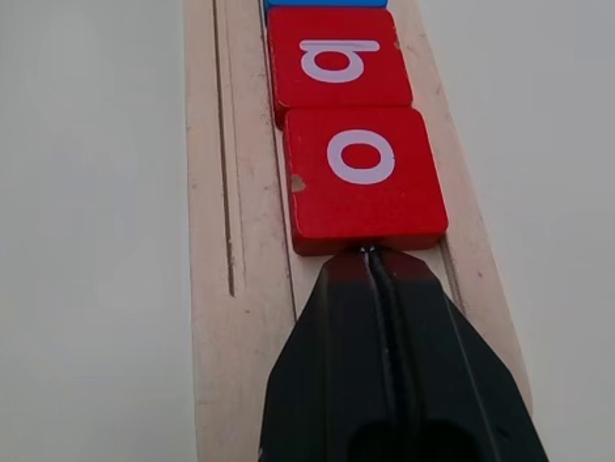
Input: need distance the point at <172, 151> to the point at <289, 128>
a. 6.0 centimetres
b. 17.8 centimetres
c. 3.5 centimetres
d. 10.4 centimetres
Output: c
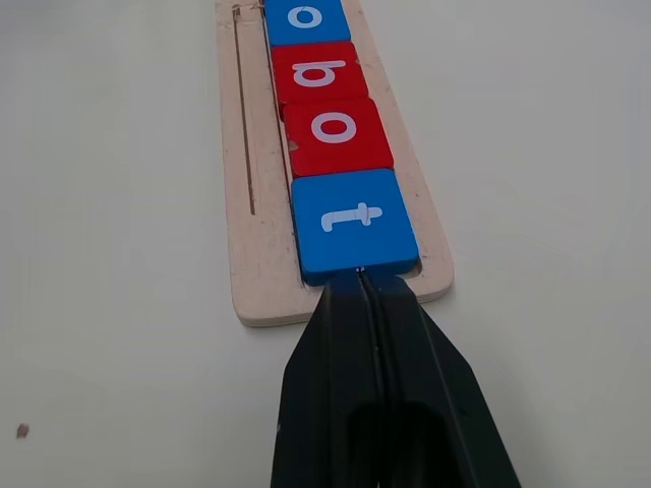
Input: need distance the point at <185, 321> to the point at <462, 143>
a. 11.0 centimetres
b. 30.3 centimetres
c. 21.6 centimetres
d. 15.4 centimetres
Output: a
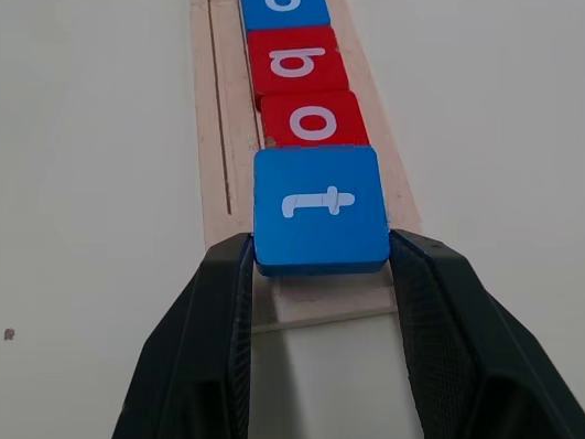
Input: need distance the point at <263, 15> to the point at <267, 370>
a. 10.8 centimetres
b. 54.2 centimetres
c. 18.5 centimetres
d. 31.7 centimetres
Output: a
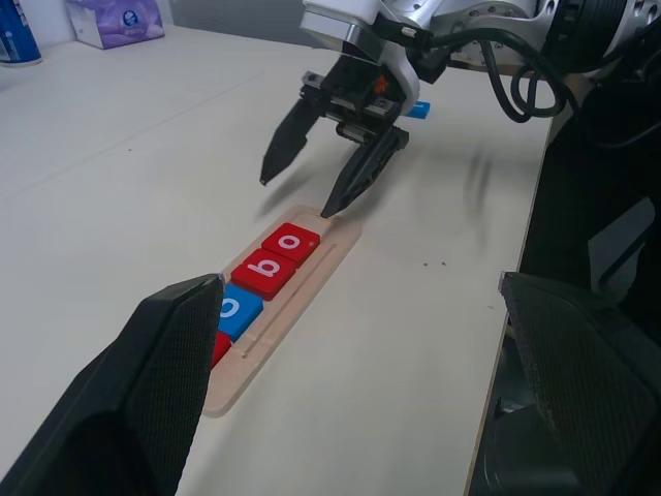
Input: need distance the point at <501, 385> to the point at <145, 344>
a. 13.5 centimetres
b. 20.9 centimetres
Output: b
